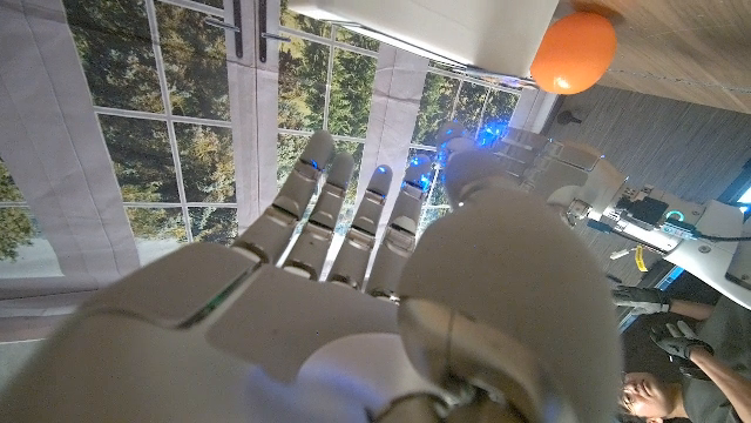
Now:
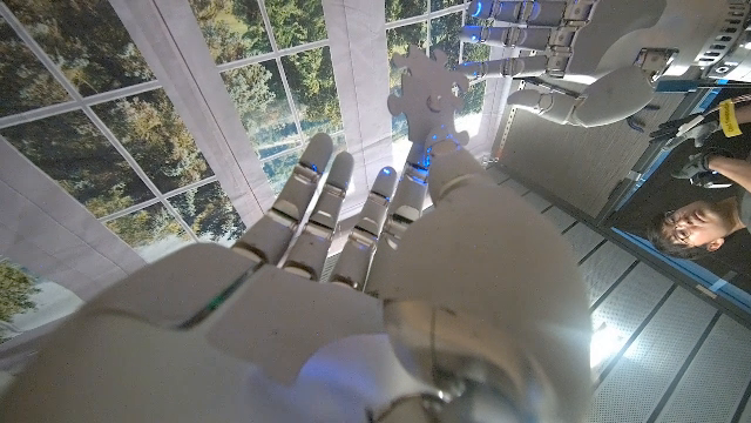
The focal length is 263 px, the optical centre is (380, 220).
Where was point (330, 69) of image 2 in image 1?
[359, 159]
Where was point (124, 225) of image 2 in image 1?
[141, 215]
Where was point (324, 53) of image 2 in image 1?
[359, 147]
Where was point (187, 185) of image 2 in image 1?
[210, 202]
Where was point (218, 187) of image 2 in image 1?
[234, 213]
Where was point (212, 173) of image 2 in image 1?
[235, 201]
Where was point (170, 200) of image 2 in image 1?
[190, 209]
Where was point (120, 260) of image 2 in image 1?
[117, 243]
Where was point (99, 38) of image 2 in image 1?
[207, 85]
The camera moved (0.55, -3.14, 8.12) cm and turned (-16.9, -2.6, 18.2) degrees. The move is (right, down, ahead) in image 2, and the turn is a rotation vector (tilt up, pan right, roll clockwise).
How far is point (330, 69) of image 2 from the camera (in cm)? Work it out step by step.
In image 1: (359, 159)
Lens distortion: small, but non-square pixels can throw off triangulation
Depth: about 60.8 cm
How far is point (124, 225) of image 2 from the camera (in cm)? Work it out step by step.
In image 1: (141, 215)
Lens distortion: small
Corrected for the turn = (141, 215) rotated by (16.9, 2.6, -18.2) degrees = (158, 211)
Parallax in x = 158 - 124 = 34 px
Pixels from centre = 158 - 380 = -222 px
Depth = (focal length * move right - pixels from centre * move ahead) / parallax = (263 * 0.55 - (-222) * 8.12) / 34 = (144.65 - (-1802.64)) / 34 = 1947.29 / 34 = 57.3 cm
